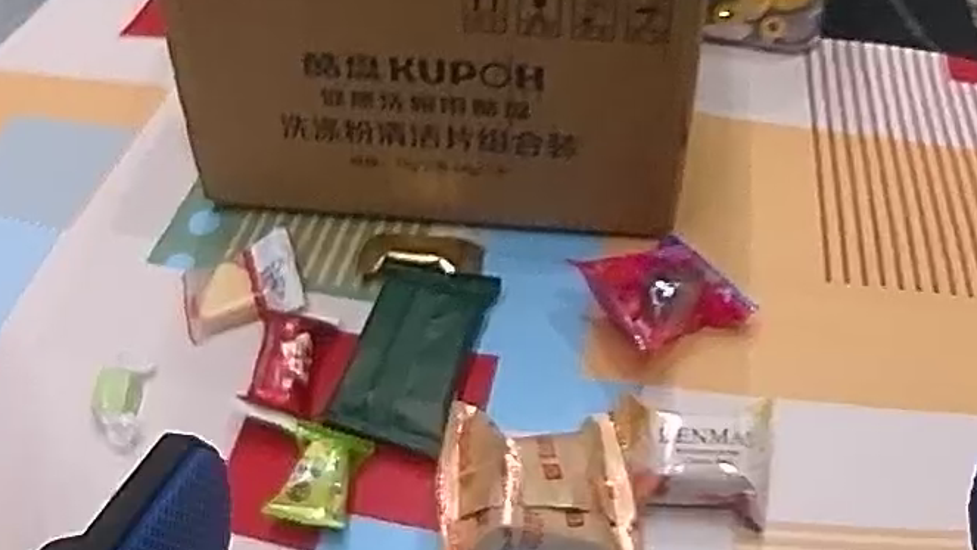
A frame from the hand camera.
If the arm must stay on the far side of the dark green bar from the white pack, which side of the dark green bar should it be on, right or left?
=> Left.
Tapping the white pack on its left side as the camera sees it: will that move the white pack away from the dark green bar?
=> Yes.
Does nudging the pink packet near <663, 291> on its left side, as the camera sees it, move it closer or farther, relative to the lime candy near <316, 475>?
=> Farther.
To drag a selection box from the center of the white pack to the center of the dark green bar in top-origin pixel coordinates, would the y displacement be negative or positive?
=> Negative.
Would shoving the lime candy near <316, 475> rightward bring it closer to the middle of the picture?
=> Yes.
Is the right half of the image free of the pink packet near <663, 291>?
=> No.
